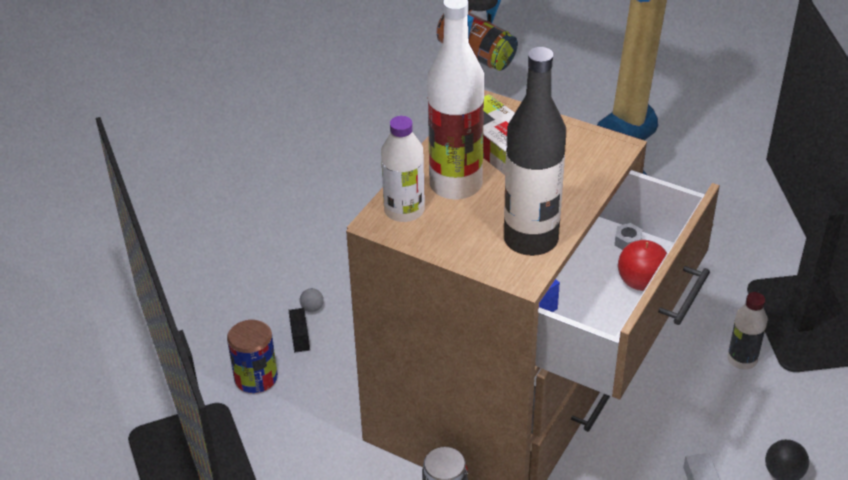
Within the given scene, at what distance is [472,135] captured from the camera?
5.831 feet

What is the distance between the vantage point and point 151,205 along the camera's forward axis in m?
2.547

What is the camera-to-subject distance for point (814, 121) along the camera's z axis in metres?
2.165

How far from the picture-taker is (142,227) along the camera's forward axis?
2.500 meters

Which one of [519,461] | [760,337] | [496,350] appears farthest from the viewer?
[760,337]

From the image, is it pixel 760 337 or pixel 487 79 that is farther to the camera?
pixel 487 79

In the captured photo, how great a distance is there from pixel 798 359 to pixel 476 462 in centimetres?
61.3

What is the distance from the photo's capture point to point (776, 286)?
2.341m

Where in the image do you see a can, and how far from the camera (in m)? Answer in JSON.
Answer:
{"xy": [252, 356], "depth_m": 2.124}

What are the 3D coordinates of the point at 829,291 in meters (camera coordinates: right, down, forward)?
(0.722, 0.092, 2.330)

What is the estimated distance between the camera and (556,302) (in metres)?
1.874

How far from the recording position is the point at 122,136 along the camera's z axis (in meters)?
2.707

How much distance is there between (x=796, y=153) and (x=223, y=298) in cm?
104.1

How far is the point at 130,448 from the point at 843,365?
1190 mm

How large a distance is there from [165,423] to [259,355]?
0.190 m

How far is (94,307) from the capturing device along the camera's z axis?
234.6 centimetres

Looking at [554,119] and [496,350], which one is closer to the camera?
[554,119]

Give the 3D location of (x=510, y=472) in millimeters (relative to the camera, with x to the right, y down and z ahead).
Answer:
(130, 348, 1959)
